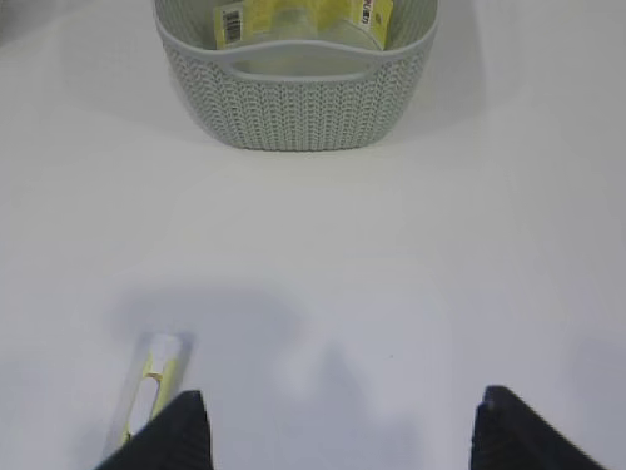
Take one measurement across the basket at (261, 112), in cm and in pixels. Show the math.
Actual span ~ 13.1 cm
Opposite edges: (175, 75), (420, 75)
Span in pixels = 420 - 175 = 245 px
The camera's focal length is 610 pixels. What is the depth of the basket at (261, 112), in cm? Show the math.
Distance = focal length * actual span / span in pixels = 610 * 13.1 / 245 = 32.6 cm
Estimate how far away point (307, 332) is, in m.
0.333
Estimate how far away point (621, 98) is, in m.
0.417
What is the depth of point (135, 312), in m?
0.334
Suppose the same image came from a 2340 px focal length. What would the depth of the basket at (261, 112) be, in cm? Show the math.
Distance = focal length * actual span / span in pixels = 2340 * 13.1 / 245 = 125.1 cm
